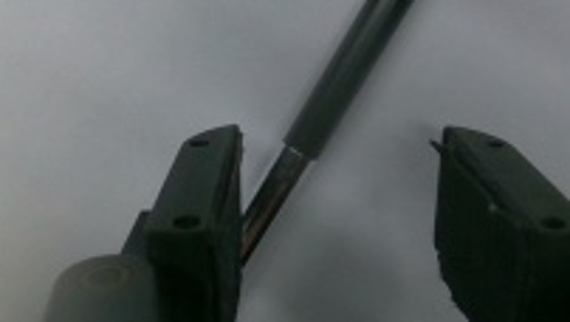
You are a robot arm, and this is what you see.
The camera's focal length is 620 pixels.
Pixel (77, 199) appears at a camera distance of 13cm.
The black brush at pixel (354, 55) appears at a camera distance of 11cm.
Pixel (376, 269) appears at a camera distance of 12cm.
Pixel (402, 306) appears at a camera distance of 12cm.
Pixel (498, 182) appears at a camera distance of 8cm.
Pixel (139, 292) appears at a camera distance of 6cm.
